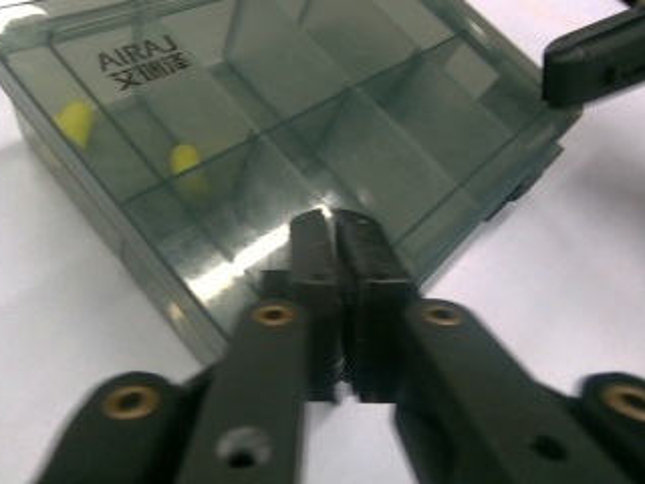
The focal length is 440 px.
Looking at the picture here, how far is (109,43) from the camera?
139 millimetres

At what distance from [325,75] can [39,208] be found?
0.368 feet

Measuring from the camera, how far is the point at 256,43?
18.0 cm

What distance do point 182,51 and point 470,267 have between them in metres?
0.145

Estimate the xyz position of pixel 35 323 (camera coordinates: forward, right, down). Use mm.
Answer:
(122, -86, 24)

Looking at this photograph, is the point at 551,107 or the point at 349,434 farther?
the point at 551,107

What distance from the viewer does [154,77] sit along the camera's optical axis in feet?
0.462

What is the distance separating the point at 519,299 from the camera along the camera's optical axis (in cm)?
20.0

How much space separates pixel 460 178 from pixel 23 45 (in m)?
0.145

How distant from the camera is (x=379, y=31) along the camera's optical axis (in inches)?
7.74

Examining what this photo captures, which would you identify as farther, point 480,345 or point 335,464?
point 335,464

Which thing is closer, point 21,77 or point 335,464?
point 21,77

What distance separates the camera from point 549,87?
187 mm

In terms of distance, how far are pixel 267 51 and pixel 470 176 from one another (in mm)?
96

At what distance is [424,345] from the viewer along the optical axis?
64 mm

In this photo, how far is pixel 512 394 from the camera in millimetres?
55

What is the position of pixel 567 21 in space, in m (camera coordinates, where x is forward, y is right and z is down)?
(0.363, 0.193, -0.176)

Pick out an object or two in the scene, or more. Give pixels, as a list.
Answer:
- box (281,111)
